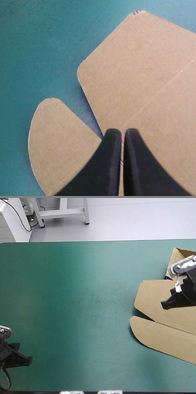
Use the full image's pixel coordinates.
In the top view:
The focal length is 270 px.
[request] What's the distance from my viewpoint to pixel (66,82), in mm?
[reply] 388mm
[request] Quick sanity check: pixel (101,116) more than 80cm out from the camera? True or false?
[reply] False
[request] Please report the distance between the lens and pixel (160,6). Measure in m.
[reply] 0.413m
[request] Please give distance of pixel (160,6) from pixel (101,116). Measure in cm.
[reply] 20.3cm
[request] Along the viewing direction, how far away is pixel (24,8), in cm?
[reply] 41.6cm
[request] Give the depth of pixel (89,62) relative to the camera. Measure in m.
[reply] 0.391m
